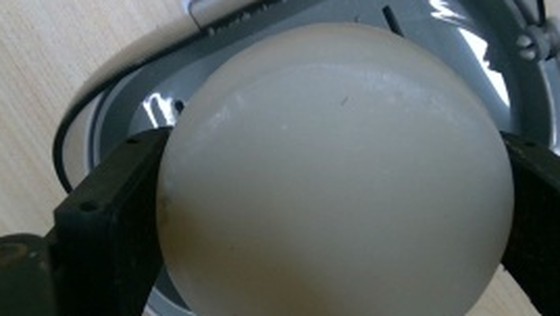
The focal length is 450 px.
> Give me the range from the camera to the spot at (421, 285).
8.1cm or so.
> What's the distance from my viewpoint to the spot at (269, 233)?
Depth: 7.9cm.
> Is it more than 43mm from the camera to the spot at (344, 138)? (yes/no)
yes
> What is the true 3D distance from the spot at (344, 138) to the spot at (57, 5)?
It comes to 12.5cm.
